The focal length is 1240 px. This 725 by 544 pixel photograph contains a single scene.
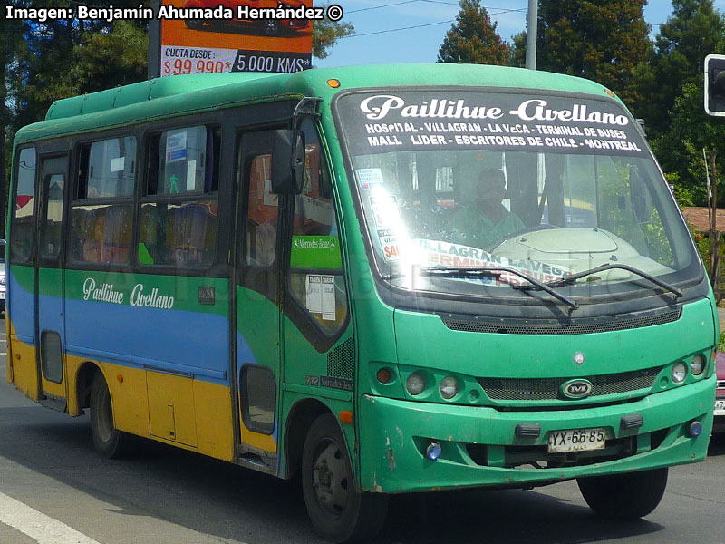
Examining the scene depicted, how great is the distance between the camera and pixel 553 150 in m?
7.09

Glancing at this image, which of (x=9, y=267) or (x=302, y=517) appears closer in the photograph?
(x=302, y=517)

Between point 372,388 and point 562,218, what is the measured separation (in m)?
1.55

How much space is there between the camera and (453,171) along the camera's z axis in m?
6.79

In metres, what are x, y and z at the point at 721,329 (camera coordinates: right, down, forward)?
(6.58, 1.05, 22.69)

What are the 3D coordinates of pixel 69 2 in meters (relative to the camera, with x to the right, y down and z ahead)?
(-8.99, -8.26, 37.97)

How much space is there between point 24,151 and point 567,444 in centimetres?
687

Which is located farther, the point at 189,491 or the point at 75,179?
the point at 75,179

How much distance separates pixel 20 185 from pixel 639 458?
23.1ft

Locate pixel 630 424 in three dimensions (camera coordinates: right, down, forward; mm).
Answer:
(1414, 806, 6539)

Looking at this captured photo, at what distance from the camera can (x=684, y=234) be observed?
7148mm

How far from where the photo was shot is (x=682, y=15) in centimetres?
5916

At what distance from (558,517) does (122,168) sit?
422 centimetres

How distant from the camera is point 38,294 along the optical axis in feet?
35.9

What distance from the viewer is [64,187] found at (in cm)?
1051

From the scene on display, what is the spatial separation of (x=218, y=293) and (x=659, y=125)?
52.0 meters

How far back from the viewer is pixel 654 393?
6.71 m

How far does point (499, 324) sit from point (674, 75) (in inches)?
2084

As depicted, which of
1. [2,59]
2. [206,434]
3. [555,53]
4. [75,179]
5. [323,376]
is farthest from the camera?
[555,53]

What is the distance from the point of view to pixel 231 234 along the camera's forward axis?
771cm

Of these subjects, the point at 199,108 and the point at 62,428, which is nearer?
the point at 199,108

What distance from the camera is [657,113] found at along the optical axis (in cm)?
5709

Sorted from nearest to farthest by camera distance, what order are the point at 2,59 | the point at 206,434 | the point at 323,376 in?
the point at 323,376
the point at 206,434
the point at 2,59
